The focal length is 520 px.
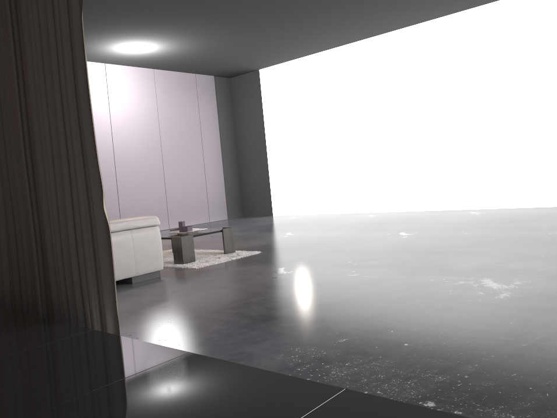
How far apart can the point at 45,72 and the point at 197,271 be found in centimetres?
274

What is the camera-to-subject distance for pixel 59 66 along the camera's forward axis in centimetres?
208

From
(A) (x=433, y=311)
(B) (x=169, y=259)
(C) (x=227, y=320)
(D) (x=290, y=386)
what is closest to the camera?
(D) (x=290, y=386)

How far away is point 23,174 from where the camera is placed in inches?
93.5

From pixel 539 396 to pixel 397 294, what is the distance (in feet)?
4.79

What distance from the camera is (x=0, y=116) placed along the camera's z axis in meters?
2.52

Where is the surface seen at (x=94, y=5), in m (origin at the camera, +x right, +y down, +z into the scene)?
(-2.18, -2.41, 6.04)

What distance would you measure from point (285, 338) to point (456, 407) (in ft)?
3.24

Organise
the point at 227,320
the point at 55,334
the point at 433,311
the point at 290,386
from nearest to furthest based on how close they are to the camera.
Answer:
the point at 290,386 < the point at 55,334 < the point at 433,311 < the point at 227,320

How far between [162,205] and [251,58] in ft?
10.4

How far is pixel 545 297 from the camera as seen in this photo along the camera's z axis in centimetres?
274

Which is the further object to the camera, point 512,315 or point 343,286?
point 343,286

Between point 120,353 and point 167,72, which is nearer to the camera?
point 120,353

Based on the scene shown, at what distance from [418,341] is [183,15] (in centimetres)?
573

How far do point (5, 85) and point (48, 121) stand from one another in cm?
48

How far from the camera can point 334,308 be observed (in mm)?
2917

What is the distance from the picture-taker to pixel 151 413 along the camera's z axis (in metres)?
1.08

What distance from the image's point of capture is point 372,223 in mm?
7348

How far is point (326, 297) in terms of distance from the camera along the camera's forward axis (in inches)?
126

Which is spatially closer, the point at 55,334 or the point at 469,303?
the point at 55,334

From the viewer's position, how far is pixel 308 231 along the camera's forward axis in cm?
707

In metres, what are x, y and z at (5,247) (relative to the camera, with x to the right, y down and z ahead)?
(-1.38, 0.19, 2.63)

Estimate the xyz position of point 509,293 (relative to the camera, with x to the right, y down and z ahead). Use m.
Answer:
(1.28, 0.47, 2.89)
